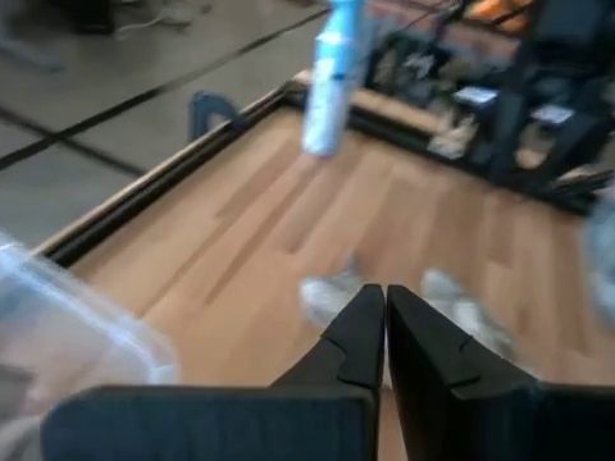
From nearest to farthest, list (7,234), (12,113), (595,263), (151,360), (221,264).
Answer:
(151,360) < (221,264) < (595,263) < (7,234) < (12,113)

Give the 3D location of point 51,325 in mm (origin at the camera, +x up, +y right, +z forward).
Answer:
(-82, -219, 378)

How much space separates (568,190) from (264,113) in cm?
53.5

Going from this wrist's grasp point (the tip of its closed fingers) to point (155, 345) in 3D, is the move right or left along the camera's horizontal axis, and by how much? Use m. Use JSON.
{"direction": "left", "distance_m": 0.099}

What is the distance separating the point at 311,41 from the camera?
12.594 feet

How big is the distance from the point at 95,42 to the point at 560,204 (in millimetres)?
3216

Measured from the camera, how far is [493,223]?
23.54 inches

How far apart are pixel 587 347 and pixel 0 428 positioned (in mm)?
543

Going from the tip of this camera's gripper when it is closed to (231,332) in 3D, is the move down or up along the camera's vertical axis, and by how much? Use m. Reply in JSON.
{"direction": "down", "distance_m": 0.076}

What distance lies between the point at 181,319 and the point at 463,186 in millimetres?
481

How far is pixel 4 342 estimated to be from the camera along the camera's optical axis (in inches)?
14.27

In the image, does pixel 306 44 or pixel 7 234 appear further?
pixel 306 44

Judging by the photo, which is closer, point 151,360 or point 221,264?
point 151,360

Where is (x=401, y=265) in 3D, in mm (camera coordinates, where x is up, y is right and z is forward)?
(-44, 117, 503)

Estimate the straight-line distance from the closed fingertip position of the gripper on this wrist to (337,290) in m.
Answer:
0.292

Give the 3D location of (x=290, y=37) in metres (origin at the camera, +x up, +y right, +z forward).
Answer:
(1.734, -0.148, 3.773)

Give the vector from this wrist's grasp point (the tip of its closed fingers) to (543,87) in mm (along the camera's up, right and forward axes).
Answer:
(136, 170, 210)

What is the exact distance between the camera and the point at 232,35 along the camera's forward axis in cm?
356.0

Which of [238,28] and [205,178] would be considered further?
[238,28]

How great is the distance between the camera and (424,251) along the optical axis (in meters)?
0.527

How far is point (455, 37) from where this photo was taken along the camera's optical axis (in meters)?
1.514

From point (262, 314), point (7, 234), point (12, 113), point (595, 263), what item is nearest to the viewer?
point (262, 314)

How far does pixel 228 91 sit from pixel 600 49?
8.876 ft

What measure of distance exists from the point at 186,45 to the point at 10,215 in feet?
6.830

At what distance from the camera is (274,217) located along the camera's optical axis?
534 mm

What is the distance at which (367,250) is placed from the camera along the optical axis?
514 millimetres

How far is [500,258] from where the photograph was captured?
54.1 centimetres
